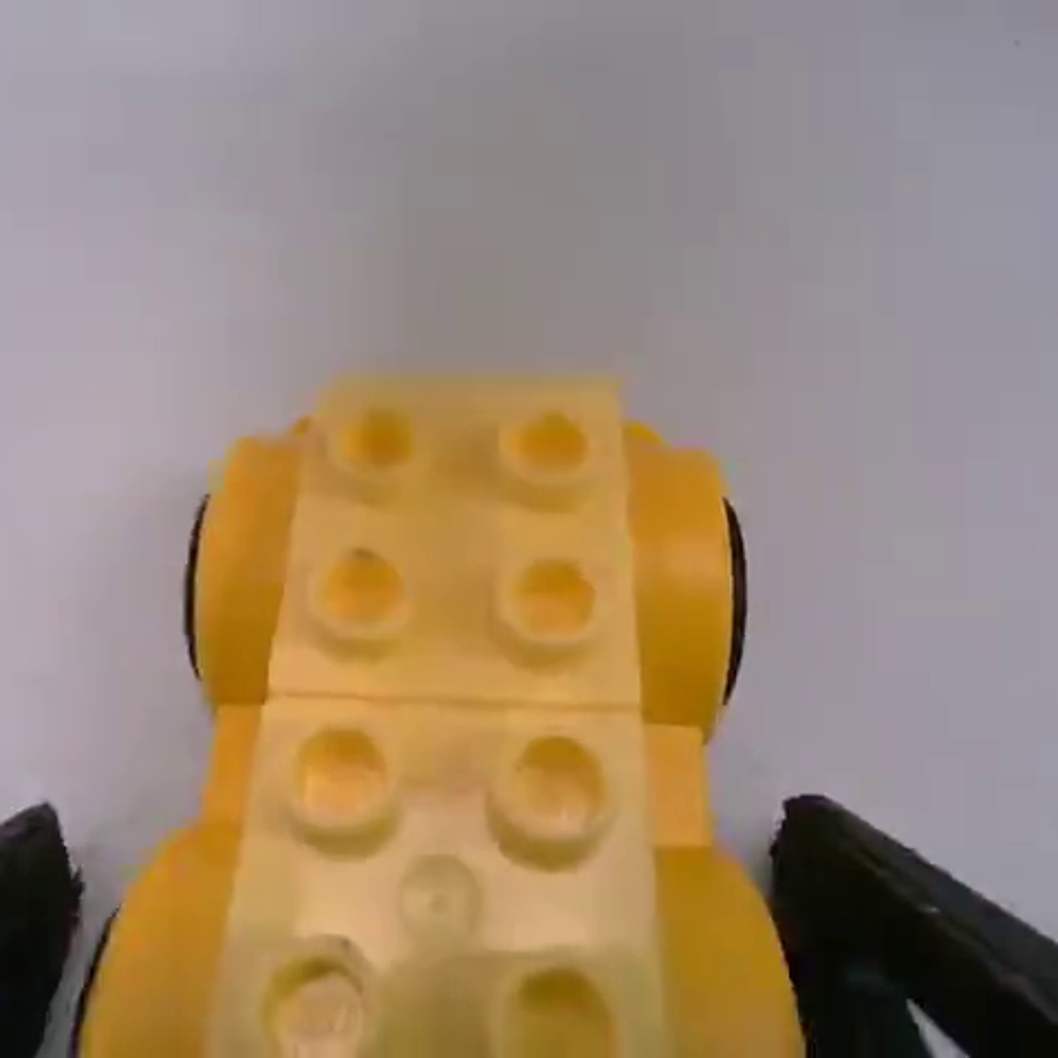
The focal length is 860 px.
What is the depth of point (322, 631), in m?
0.07
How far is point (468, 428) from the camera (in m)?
0.09
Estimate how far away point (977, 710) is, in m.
0.11
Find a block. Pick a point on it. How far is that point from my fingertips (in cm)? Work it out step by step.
Where the fingertips would meet: at (424, 849), depth ≈ 9.5 cm
Block: at (441, 898), depth ≈ 6.4 cm
Ahead = object depth - fingertip depth = 6.4 - 9.5 = -3.1 cm
Right of the fingertips ≈ 0.1 cm
Down from the fingertips ≈ -0.8 cm
Distance = √(ahead² + right² + down²) = √((-3.1)² + 0.1² + (-0.8)²) = 3.2 cm
